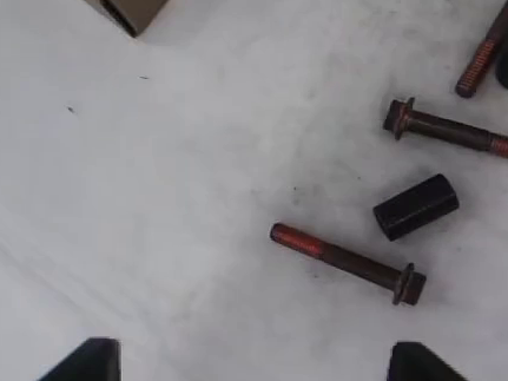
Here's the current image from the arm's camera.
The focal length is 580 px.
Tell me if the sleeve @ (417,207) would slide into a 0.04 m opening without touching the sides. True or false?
true

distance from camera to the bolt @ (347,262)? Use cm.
Depth: 26.7 cm.

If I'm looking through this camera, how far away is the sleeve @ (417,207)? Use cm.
It's 25.7 cm away.

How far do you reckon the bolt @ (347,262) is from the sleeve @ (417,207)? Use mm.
The distance is about 40 mm.

